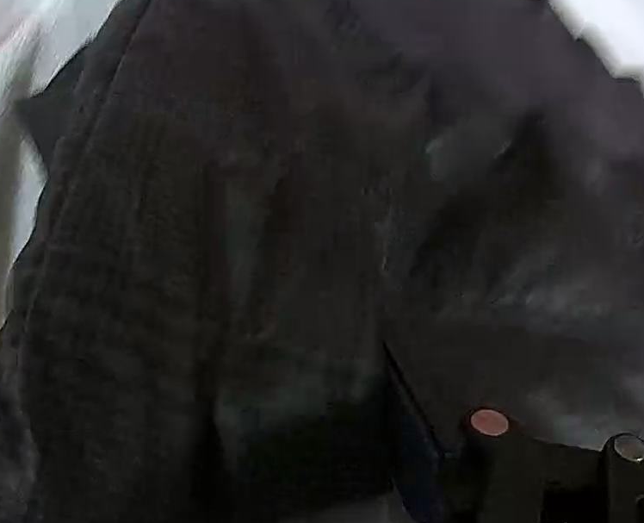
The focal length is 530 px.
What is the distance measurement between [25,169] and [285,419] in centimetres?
13.3

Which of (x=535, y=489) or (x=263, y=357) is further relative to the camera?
(x=263, y=357)

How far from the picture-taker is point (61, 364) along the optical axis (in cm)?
8.5

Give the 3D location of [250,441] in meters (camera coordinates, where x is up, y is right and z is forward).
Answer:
(-0.036, -0.013, 0.100)

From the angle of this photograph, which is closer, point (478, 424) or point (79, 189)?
point (478, 424)

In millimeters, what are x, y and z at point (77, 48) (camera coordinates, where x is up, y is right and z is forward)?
(86, -98, 186)

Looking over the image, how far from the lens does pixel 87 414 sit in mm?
84

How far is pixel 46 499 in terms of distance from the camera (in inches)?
2.95

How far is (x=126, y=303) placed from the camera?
0.096 meters

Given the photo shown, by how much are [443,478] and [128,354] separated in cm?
6.0

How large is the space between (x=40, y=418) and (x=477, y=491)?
71 millimetres

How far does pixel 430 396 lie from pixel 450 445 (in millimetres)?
12

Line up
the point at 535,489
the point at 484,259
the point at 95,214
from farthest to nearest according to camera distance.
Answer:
1. the point at 484,259
2. the point at 95,214
3. the point at 535,489

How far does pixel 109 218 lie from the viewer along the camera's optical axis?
0.102 metres

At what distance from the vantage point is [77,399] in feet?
0.276

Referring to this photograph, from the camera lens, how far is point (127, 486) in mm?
84

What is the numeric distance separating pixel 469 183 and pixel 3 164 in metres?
0.166

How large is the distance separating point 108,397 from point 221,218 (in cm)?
4.8

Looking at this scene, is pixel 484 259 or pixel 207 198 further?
pixel 484 259

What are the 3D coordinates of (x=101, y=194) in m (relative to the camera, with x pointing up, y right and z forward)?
(0.014, -0.046, 0.103)

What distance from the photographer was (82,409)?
0.084m

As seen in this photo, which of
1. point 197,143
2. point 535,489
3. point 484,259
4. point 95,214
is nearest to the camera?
point 535,489

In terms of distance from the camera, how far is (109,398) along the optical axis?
0.088m
